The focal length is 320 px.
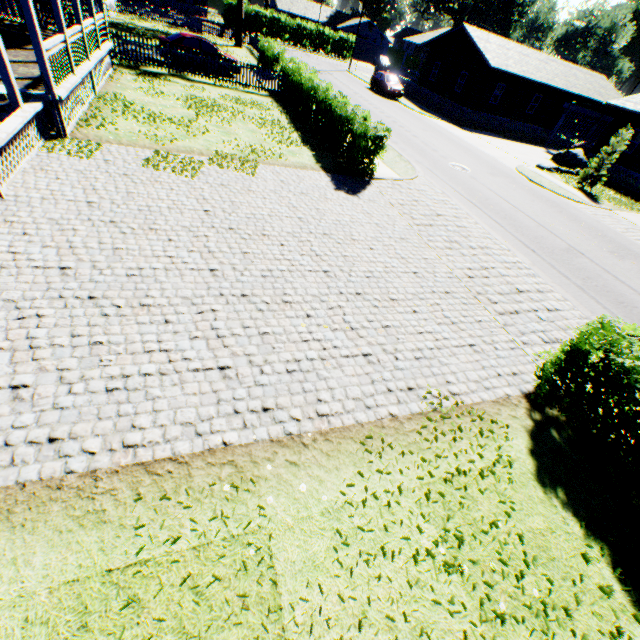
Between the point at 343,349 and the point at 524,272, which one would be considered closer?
the point at 343,349

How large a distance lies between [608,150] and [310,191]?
2073cm

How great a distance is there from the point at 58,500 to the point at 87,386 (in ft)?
4.62

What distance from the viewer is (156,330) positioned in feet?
17.0

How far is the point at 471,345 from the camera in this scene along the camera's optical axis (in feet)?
22.1

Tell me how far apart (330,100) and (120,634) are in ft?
55.7

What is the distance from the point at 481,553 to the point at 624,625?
1.70 m

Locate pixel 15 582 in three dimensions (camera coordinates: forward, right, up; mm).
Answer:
(2854, -2715, -2341)

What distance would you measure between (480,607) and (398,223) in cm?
936

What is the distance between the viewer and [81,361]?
4496 mm

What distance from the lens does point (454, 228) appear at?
10984 mm

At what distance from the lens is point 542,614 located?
3.56 meters

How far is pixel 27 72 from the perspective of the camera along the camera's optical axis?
9.66 metres

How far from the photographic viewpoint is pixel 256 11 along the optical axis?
149ft

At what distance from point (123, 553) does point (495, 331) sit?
7.52m

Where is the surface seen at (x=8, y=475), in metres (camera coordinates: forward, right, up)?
(3.39, -3.30, -1.65)

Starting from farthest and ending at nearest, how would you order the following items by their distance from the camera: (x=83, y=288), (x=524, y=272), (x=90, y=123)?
(x=90, y=123), (x=524, y=272), (x=83, y=288)

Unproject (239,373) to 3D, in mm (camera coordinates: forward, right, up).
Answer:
(4945, -1244, -827)

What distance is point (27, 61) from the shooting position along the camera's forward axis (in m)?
10.4

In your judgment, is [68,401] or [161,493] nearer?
[161,493]

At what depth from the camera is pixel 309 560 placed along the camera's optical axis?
3457 mm

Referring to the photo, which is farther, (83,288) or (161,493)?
(83,288)

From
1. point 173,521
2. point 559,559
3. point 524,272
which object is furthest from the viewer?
point 524,272
